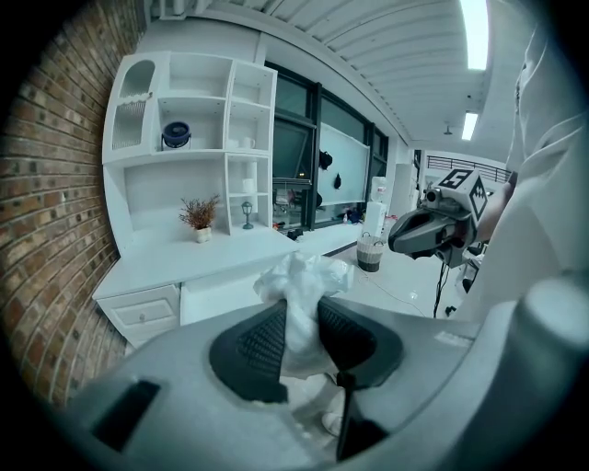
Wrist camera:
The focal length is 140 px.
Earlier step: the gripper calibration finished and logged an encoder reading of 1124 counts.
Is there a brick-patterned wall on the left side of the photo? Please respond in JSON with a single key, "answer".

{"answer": "yes"}

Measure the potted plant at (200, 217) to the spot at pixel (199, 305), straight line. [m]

Approximately 0.46 m

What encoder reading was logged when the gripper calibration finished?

The logged encoder reading was 1124 counts.

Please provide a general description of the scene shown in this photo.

The photo shows a bright indoor room, seen from a camera mounted on a gripper that is holding a crumpled white item between its dark jaws. A white desk with shelving above it stands beside a brick-patterned wall, with a few decorative objects placed on it. Dark-framed windows are visible beyond, and a second gripper device bearing black-and-white markers appears on the right.

